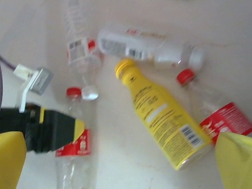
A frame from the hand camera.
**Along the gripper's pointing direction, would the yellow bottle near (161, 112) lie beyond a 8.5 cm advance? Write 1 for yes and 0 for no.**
1

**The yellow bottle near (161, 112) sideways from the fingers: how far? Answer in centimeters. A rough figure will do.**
It comes to 6 cm right.

